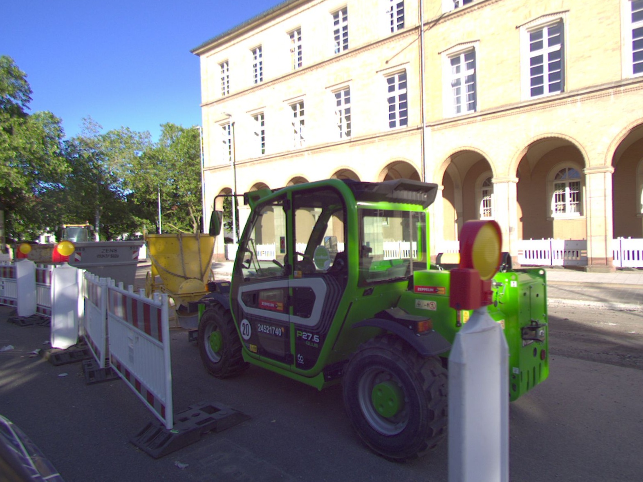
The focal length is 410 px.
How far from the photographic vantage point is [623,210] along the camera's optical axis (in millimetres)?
14949

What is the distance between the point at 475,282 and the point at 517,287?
296mm

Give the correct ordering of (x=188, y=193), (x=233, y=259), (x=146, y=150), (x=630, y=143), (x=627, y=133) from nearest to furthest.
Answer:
1. (x=233, y=259)
2. (x=627, y=133)
3. (x=630, y=143)
4. (x=146, y=150)
5. (x=188, y=193)

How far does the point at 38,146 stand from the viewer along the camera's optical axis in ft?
100

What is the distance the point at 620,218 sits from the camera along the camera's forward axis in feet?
49.3

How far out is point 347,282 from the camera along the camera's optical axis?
423 cm

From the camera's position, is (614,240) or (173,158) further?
(173,158)

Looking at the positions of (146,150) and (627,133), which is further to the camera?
(146,150)

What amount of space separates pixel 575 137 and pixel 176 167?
39.8 metres

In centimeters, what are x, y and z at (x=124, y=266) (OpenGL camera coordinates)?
(-592, -74, -1265)

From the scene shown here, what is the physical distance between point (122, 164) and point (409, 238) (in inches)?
1599

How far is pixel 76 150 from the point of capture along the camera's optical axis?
4195 cm

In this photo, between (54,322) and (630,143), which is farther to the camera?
(630,143)

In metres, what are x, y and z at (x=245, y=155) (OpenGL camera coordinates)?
(-4.52, 4.97, -24.66)

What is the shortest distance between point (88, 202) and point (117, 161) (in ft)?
17.2

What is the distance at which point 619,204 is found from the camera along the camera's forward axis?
49.2 ft

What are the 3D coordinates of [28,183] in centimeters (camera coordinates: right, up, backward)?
(-2143, 409, -3094)

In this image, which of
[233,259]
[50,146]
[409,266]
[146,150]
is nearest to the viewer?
[409,266]

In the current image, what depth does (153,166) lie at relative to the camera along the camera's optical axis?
44.7 meters

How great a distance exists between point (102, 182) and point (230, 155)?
1909 centimetres

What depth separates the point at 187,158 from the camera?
42445mm

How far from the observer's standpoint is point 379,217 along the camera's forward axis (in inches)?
120

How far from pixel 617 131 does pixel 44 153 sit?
34540mm
